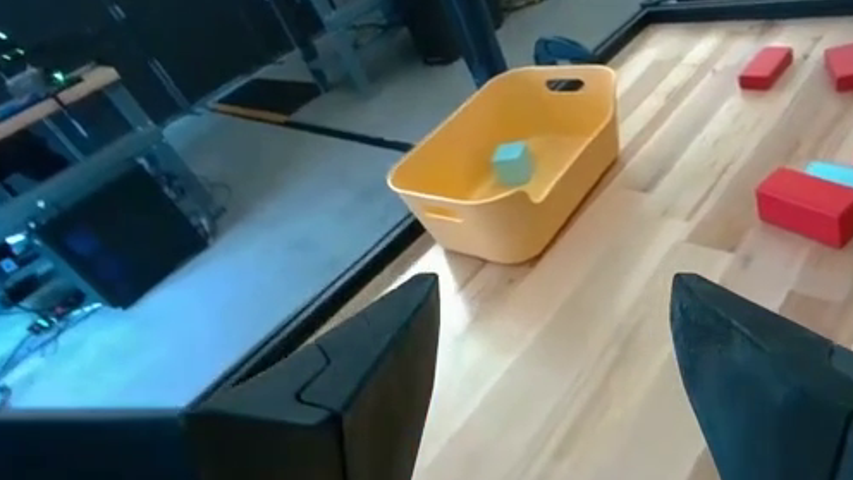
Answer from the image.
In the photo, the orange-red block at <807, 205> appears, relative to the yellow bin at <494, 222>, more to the right.
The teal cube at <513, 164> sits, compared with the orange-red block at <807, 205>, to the left in the photo.
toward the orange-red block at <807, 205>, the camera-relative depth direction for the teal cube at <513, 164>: closer
